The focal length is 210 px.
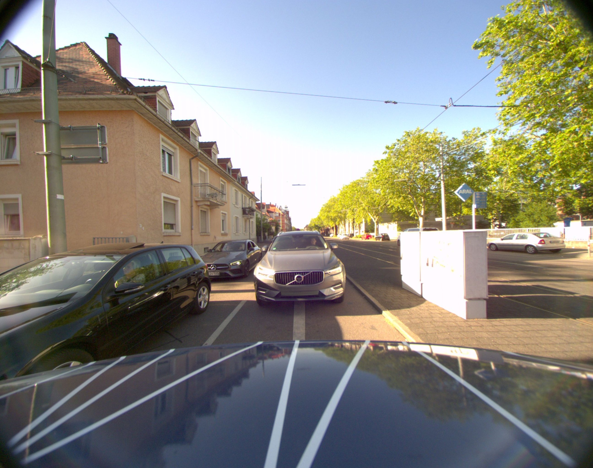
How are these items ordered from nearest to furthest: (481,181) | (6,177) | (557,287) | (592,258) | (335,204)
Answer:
(557,287)
(6,177)
(592,258)
(481,181)
(335,204)

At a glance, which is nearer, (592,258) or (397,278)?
(397,278)

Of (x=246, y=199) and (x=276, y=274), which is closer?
(x=276, y=274)

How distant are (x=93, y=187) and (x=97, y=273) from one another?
963 cm

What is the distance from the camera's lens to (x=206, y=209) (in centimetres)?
1628

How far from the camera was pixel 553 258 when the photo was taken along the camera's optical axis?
12.1 metres

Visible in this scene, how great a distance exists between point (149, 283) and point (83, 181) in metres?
10.00

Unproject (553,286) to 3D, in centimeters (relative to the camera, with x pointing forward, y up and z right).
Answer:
(546, -132, 672)

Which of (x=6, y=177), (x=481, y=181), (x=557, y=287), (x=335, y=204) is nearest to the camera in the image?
(x=557, y=287)

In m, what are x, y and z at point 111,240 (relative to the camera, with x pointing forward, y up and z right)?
(9.24, -0.18, -8.26)

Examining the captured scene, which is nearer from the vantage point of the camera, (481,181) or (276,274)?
(276,274)

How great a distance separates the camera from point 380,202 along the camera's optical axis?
40.4 metres

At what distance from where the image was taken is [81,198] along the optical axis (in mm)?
9191

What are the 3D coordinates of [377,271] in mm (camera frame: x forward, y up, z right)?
(8144, -1377, 3120)

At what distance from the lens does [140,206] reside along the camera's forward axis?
958 cm

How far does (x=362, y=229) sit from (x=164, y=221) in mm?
66124

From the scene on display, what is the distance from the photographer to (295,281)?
3.78 metres

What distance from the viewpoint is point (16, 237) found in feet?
30.7

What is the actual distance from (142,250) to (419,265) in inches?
436

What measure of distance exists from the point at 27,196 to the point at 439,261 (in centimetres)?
1566

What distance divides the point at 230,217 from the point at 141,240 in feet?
40.5

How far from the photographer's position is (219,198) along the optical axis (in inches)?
748

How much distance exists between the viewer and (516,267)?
27.2 ft
